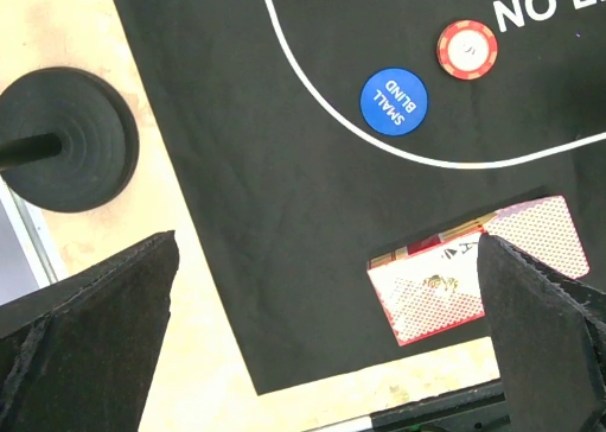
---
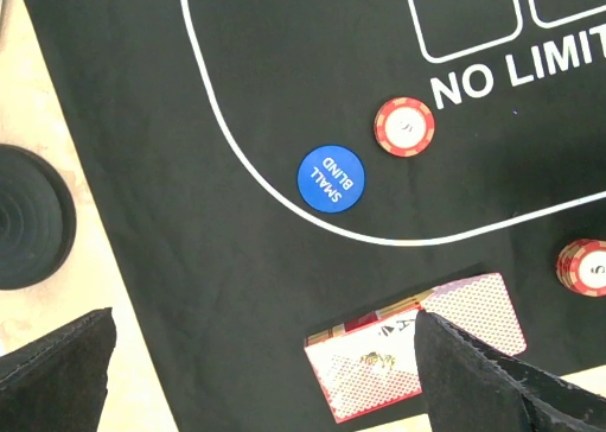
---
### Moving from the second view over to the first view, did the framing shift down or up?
down

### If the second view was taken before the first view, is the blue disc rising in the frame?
yes

